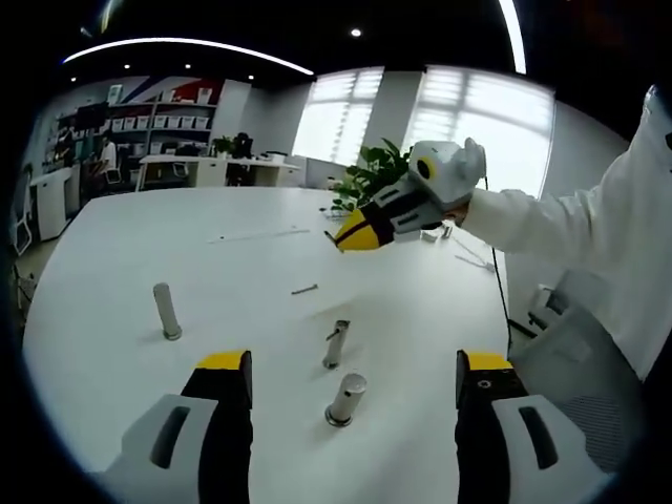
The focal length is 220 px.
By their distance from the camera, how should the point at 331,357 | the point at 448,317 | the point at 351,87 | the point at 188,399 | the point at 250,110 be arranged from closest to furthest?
the point at 188,399
the point at 331,357
the point at 448,317
the point at 351,87
the point at 250,110

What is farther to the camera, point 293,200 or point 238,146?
point 238,146

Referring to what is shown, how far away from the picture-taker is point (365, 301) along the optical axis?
14.46 inches

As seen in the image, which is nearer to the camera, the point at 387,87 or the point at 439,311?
the point at 439,311

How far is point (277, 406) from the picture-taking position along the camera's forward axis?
162 millimetres

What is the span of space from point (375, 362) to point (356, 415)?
0.264 ft

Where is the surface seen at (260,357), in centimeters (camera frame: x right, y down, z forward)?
(-9.7, 11.3, 21.0)

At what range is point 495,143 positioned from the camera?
1.848 m

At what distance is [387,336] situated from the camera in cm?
29.9

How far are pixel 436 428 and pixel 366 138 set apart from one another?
11.012 feet

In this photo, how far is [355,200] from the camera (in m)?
0.835

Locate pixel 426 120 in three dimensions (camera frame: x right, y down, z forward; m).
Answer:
(0.990, -1.723, 2.326)

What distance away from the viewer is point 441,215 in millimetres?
240

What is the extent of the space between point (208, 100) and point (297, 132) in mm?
2621

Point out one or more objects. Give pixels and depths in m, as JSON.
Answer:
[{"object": "bare metal pin", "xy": [347, 397], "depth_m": 0.143}]

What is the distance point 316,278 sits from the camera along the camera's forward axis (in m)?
0.397

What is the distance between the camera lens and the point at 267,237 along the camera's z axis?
500 millimetres

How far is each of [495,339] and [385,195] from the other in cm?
34.2
